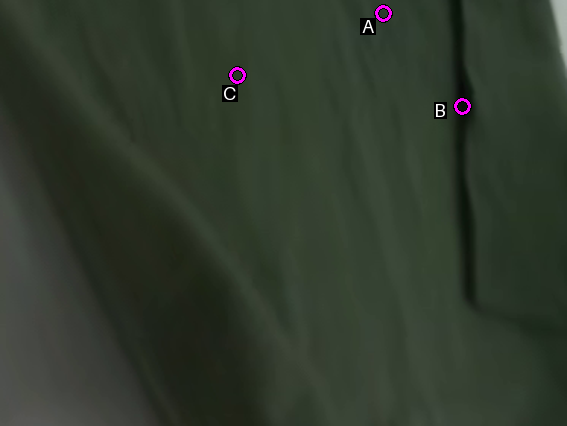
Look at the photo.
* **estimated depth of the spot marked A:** 411 mm
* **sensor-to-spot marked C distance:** 309 mm
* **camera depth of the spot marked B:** 462 mm
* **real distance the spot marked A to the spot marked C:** 124 mm
